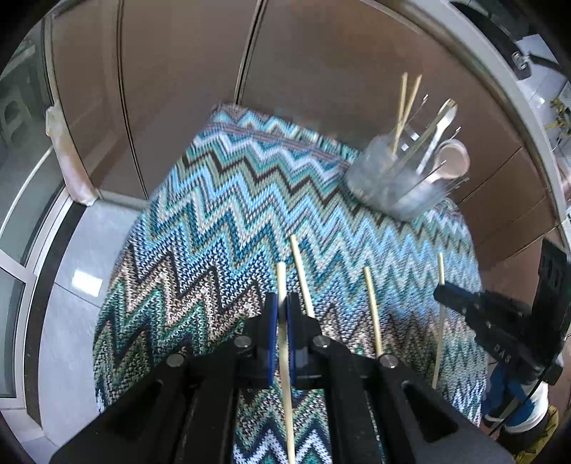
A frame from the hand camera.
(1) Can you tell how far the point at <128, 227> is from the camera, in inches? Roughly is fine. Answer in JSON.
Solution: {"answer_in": 25}
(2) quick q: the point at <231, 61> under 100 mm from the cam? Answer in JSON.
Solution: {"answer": false}
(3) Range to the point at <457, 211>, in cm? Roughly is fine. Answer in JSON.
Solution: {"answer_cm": 41}
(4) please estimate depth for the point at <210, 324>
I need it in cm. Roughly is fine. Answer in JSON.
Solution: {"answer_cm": 17}
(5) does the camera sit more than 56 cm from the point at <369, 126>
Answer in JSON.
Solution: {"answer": false}
